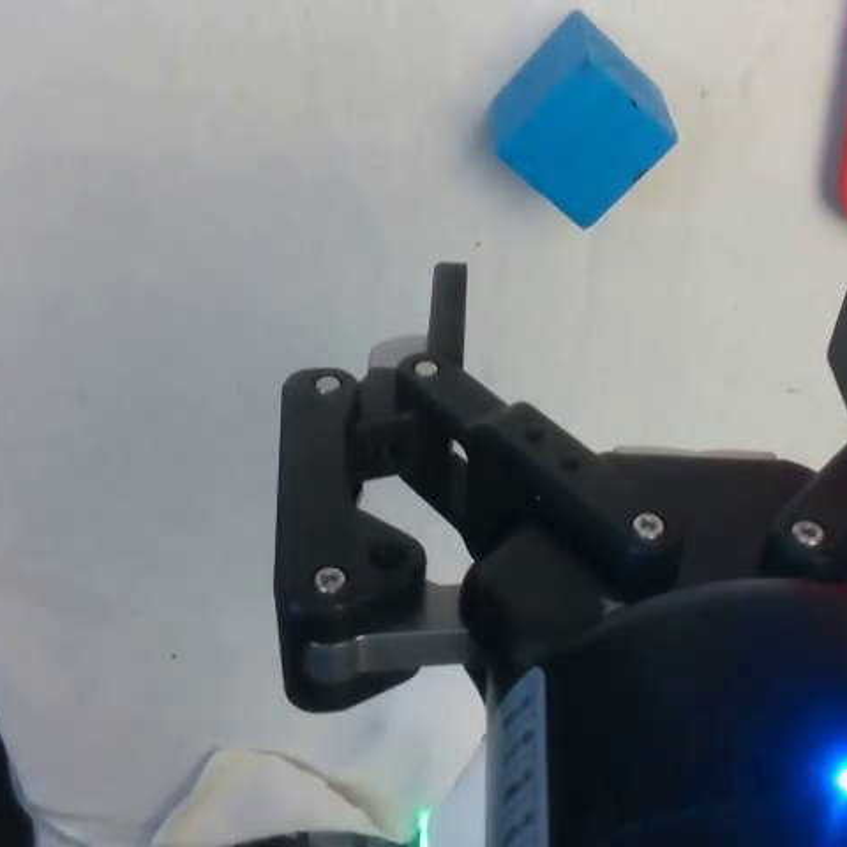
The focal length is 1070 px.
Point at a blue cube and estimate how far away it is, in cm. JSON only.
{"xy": [583, 119], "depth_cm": 39.8}
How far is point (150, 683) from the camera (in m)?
0.67
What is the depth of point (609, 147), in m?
0.41
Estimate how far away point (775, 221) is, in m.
0.48
